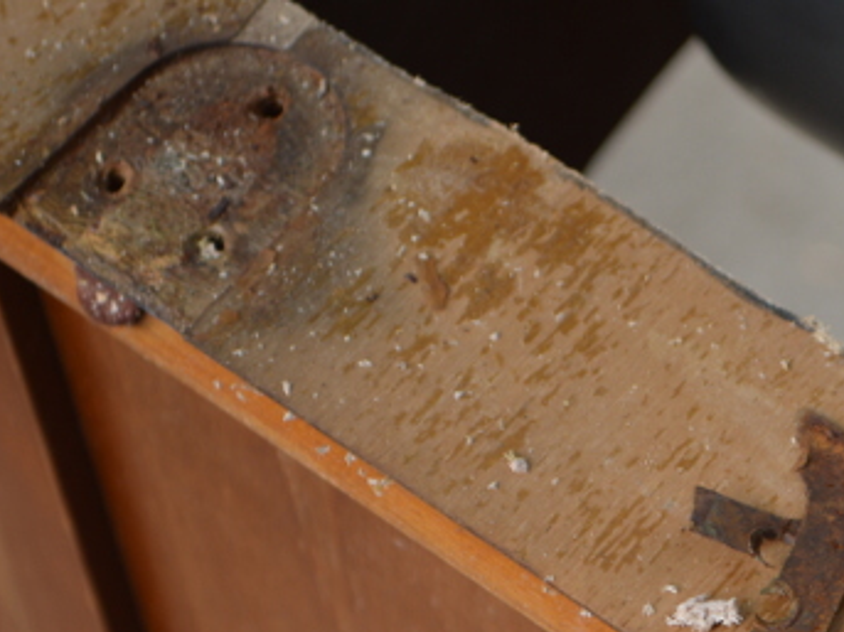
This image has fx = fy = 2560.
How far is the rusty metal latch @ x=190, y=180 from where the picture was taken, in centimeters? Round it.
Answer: 32 centimeters
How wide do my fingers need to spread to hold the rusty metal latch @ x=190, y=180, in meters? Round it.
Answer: 0.03 meters
